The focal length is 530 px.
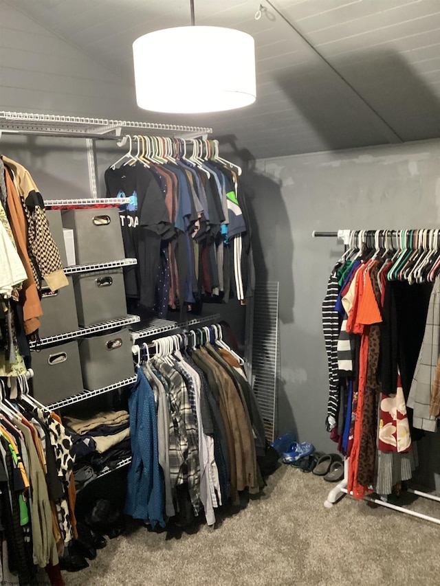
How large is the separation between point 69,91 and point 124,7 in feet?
2.06

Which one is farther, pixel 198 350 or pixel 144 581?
pixel 198 350

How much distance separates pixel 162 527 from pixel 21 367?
1111mm

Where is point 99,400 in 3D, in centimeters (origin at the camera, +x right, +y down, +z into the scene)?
(-65, 58, 287)

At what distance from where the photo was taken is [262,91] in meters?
2.62

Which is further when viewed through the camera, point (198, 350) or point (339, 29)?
point (198, 350)

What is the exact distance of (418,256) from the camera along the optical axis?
2482mm

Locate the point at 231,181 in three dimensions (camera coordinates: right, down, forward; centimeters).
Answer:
(6, -60, 285)

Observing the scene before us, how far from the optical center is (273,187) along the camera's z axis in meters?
3.41

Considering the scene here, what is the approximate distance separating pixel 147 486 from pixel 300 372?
1.32m

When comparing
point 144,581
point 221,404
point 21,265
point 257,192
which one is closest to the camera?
point 21,265

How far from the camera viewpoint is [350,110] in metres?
2.61

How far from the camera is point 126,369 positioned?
2611 mm

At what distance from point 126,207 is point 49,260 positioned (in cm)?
59

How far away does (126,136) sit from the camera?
8.66 ft

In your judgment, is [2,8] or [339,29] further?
[2,8]

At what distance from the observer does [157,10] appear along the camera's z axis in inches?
86.1

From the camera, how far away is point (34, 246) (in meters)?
2.14

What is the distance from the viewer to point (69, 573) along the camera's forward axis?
2389 mm

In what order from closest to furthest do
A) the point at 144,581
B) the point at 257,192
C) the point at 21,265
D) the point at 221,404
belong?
the point at 21,265
the point at 144,581
the point at 221,404
the point at 257,192

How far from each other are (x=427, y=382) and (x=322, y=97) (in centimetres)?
143

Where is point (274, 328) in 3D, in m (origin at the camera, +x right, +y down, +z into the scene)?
(0.37, 0.24, 3.54)

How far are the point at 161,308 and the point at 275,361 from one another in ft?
3.78
